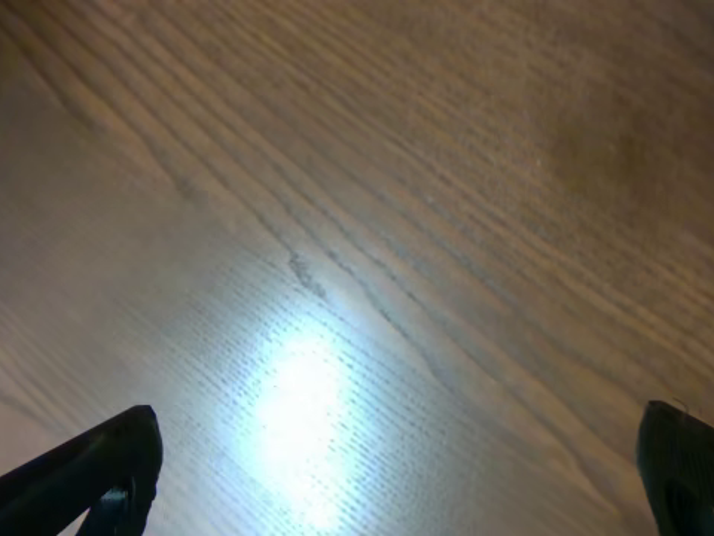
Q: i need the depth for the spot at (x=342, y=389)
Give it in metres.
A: roughly 0.262 m
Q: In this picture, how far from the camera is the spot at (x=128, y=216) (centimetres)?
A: roughly 29.1 cm
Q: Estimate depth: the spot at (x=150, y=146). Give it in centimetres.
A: roughly 28.1 cm
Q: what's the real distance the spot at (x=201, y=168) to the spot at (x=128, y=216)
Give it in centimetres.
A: roughly 5.7 cm
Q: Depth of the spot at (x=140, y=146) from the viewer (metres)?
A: roughly 0.283 m
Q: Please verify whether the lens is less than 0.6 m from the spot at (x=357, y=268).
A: yes
